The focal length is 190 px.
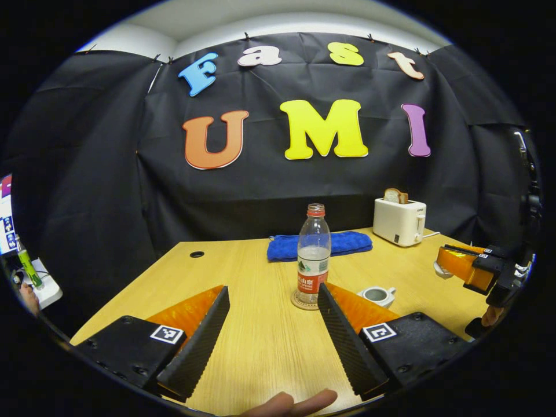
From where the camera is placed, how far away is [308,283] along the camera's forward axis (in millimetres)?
300

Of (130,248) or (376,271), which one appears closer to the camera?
(376,271)

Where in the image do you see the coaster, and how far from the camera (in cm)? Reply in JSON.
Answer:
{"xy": [304, 301], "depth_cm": 30.3}

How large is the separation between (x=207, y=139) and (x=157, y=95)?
0.454 m

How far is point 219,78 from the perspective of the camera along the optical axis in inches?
24.76

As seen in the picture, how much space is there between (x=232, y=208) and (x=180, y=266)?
0.313 metres

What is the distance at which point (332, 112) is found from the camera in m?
0.623

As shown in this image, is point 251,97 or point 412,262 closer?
point 412,262

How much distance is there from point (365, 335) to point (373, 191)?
697 mm

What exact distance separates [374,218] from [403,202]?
0.137m

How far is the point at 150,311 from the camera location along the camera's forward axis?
254 millimetres

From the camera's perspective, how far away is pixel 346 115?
0.619 m

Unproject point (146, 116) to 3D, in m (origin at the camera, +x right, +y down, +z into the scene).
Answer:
(-0.610, -0.498, 0.601)

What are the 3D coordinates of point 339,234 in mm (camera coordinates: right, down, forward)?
(205, 96, 586)

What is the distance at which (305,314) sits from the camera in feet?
0.897

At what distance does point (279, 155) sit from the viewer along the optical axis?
2.187 ft

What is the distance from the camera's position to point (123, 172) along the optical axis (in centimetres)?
55.3
